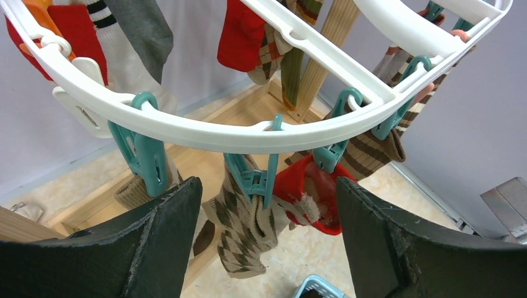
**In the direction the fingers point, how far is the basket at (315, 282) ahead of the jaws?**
It's 1.3 in.

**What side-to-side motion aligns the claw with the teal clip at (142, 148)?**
Should be 2.5 in to the left.

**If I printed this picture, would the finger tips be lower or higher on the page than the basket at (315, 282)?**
In the picture, the finger tips appear higher than the basket at (315, 282).

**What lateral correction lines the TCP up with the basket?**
I'd say 3.0 in to the right.

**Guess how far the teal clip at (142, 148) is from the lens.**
It's roughly 5.2 in from the lens.

